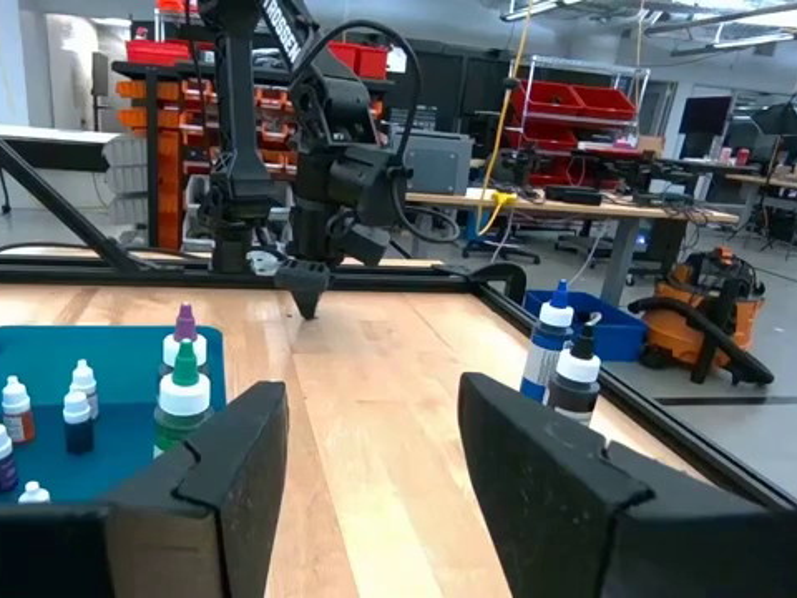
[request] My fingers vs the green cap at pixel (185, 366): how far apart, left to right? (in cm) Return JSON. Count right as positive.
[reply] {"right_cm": -8.6}
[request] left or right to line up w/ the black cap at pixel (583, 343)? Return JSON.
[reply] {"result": "right"}
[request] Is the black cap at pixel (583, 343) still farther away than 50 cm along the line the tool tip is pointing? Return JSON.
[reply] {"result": false}
